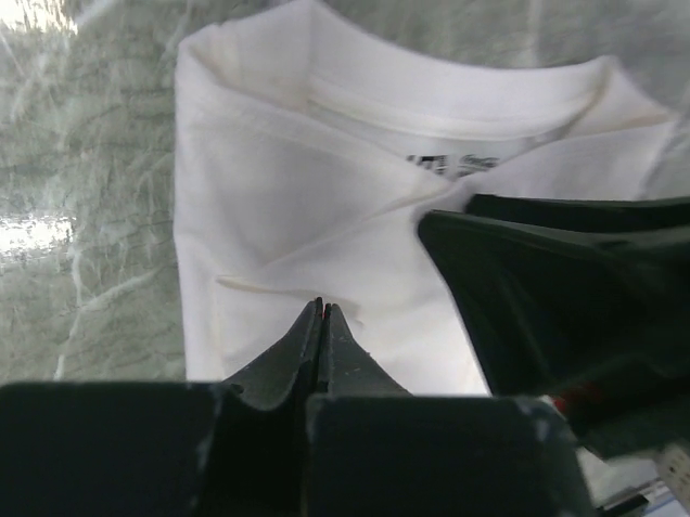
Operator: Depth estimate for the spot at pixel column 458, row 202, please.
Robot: 20.0 cm
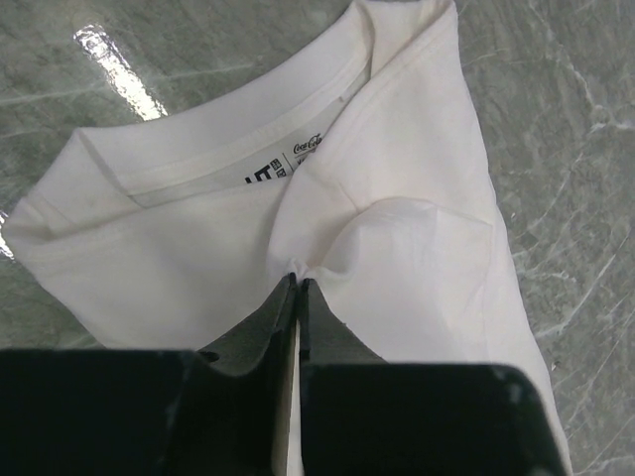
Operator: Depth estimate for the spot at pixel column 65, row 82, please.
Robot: 15.1 cm
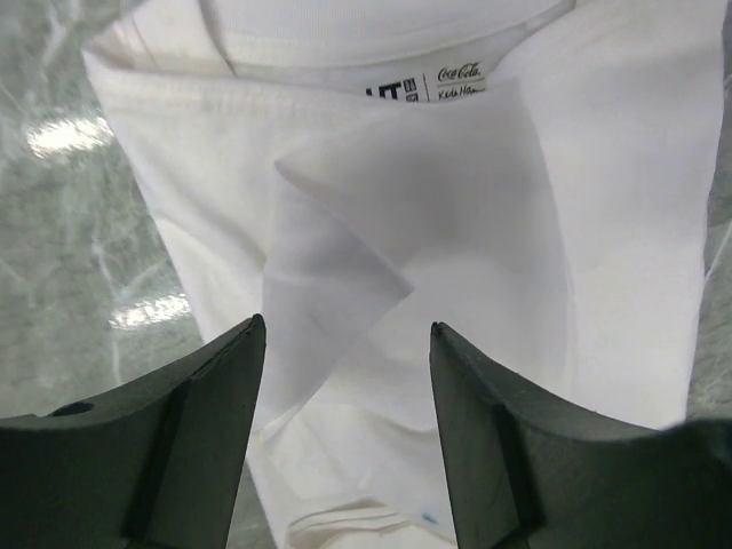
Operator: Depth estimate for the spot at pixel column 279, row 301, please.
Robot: 19.0 cm
